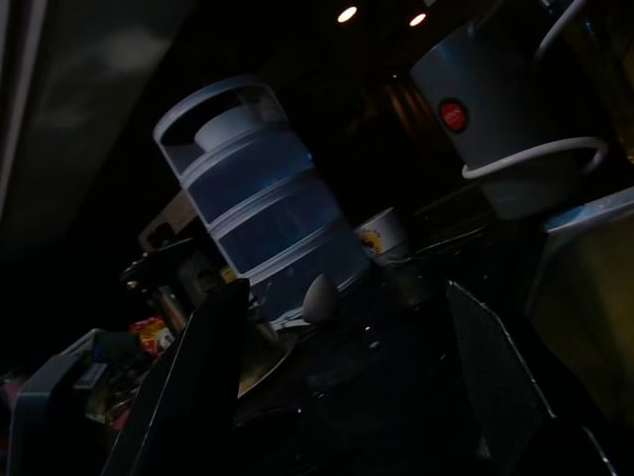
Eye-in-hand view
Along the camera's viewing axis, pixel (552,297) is 37 centimetres out.
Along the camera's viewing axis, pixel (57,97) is 81 centimetres out.
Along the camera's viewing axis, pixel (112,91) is 87 centimetres out.
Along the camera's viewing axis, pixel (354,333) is 45 centimetres out.
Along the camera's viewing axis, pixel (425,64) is 47 centimetres out.
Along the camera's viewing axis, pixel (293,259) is 64 centimetres out.
